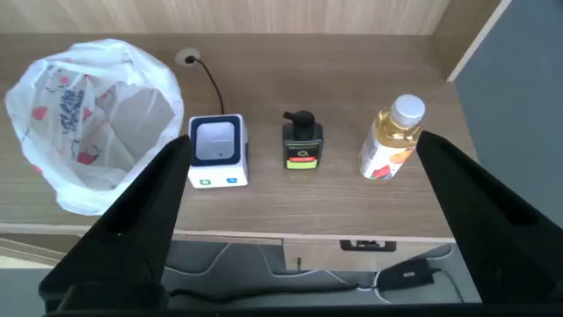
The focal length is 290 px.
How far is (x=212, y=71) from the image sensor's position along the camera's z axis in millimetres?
641

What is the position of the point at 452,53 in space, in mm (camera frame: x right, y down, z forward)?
(365, -222, 603)

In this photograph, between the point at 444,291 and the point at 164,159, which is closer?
the point at 164,159

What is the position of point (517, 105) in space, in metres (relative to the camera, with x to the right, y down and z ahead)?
(1.230, -0.273, 1.470)

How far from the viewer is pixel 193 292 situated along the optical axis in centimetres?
105.8

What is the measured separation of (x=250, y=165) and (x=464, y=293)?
3.585ft

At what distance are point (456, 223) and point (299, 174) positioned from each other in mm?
428

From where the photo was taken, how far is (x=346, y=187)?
1.673 ft

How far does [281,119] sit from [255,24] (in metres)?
0.251

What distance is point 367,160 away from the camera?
0.464 metres

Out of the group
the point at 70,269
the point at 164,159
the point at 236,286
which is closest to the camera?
the point at 70,269

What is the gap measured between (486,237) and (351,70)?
0.603m

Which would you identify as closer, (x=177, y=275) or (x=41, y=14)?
(x=41, y=14)

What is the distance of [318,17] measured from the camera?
636 millimetres

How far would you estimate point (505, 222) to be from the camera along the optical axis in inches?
2.96

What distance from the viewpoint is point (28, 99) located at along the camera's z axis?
48.5 centimetres

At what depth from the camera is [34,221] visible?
0.488 meters

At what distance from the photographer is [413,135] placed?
38.5cm

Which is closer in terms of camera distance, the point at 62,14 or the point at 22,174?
the point at 22,174

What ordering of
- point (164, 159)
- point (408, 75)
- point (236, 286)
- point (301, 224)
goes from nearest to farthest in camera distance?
point (164, 159) → point (301, 224) → point (408, 75) → point (236, 286)

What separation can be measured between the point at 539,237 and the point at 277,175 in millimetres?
455

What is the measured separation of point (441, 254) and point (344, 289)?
0.438 metres

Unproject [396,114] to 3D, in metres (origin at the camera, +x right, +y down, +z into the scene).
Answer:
(0.148, -0.056, 0.365)
